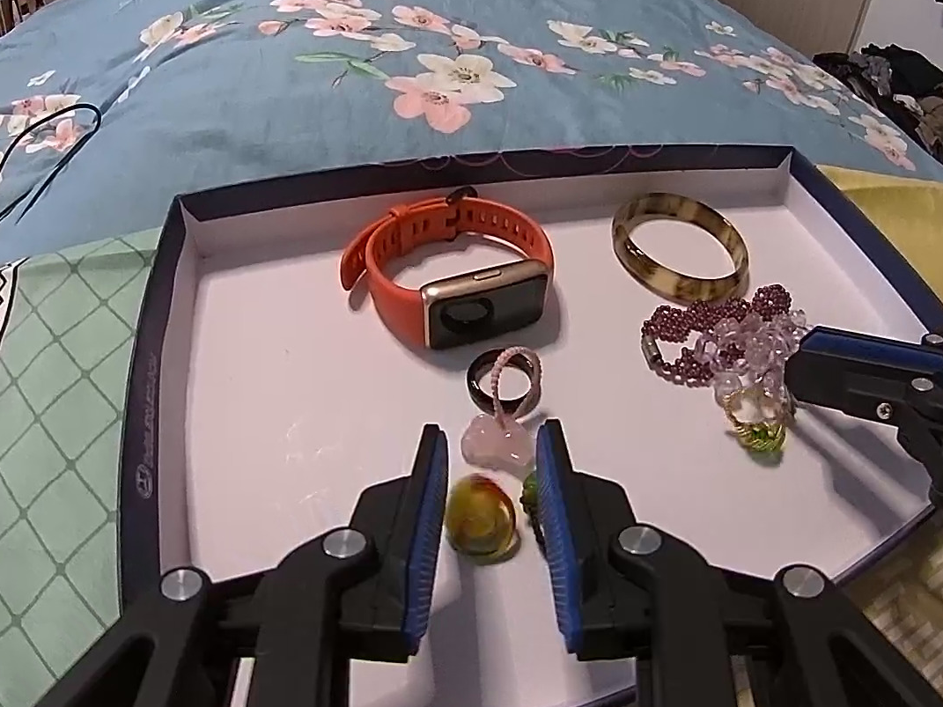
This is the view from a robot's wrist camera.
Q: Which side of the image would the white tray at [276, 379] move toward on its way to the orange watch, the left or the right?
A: right
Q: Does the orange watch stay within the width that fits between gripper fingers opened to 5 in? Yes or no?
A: yes
